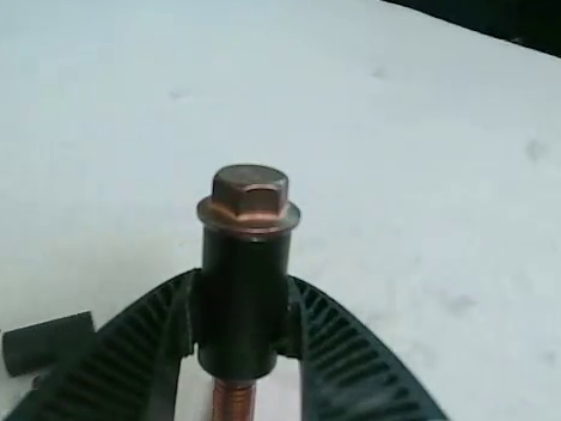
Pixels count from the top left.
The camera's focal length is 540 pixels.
Which has more distance from the camera: the copper bolt at 248,197 or the spot at 534,321? Reply in plain English.
Answer: My answer is the spot at 534,321.
Which object, the spot at 485,47 or the black sleeve at 243,318, has more distance to the camera? Reply in plain English.
Answer: I think the spot at 485,47.
What's the depth of the spot at 20,79 in this frame (centimetres)? Reply in plain English.
Answer: I'd estimate 34.2 cm.
Say which is more distant from the camera: the spot at 276,127 or the spot at 549,71. Reply in plain English.
Answer: Probably the spot at 549,71.
How far away from the viewer does the spot at 407,170 sit (centimetres)? Reply in plain English.
Answer: 31.8 cm from the camera.
From the camera, how far is the spot at 388,236 (centimetres)? Reply in plain English.
Answer: The depth is 28.2 cm.
